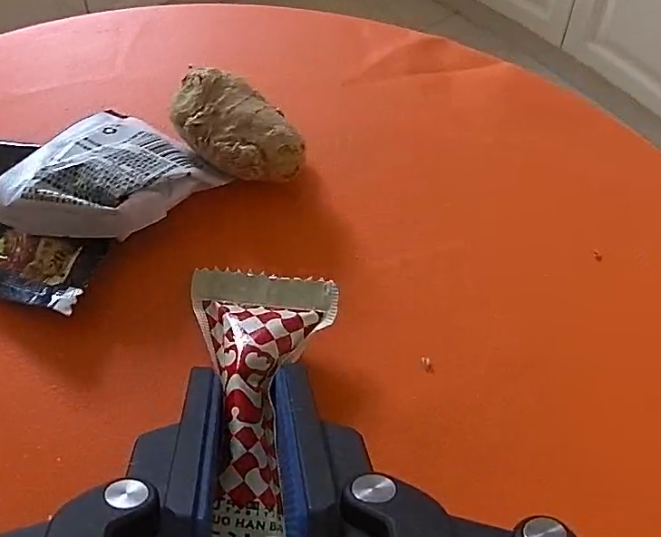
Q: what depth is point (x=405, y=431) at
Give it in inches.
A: approximately 5.3 inches
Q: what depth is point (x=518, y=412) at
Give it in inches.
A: approximately 5.4 inches
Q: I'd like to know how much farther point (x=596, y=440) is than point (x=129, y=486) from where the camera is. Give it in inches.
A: approximately 2.1 inches
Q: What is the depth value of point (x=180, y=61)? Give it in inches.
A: approximately 8.3 inches
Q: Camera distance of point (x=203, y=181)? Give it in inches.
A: approximately 6.5 inches
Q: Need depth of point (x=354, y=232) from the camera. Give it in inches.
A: approximately 6.5 inches
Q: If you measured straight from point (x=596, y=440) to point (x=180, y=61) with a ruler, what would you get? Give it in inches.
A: approximately 7.9 inches
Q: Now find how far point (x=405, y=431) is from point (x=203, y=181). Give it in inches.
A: approximately 3.7 inches
